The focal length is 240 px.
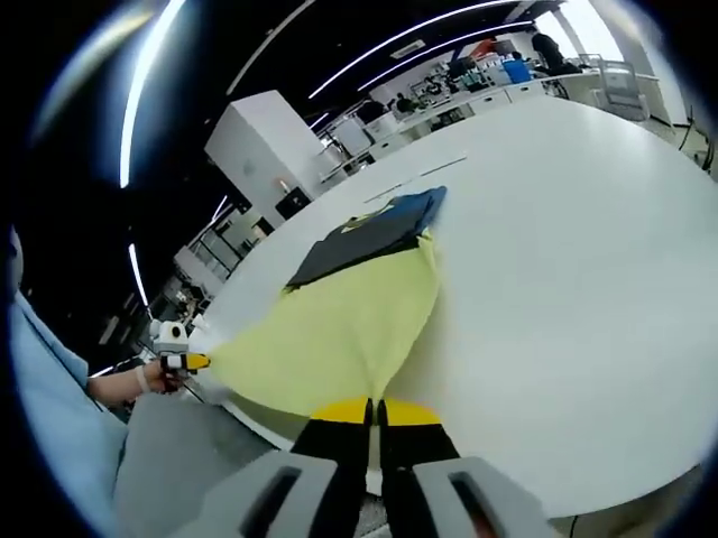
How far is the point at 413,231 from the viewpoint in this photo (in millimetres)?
303

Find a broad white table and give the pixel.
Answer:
(583, 235)

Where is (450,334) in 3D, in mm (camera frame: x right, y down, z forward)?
(61, 38, 175)

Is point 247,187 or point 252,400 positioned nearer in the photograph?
point 252,400

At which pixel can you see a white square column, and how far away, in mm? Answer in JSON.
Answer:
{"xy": [252, 140], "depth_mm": 2256}

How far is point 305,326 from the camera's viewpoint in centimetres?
27.4

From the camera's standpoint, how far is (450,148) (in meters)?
0.549

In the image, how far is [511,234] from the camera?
0.205m

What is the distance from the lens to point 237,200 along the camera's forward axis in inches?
119.99

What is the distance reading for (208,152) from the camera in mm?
2431

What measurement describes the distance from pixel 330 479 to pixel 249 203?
373.2 cm

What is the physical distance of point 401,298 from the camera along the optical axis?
214 mm

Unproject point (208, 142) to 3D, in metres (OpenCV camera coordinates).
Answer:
(-2.332, -2.043, 2.308)

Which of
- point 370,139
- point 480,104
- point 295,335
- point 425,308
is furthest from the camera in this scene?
point 370,139

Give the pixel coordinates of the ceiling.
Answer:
(337, 34)

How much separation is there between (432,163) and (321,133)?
5.657m

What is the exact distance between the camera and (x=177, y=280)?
14.667 feet

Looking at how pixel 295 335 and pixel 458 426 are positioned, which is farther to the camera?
pixel 295 335

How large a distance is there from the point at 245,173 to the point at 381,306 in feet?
10.986

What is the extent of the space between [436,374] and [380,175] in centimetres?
74.7
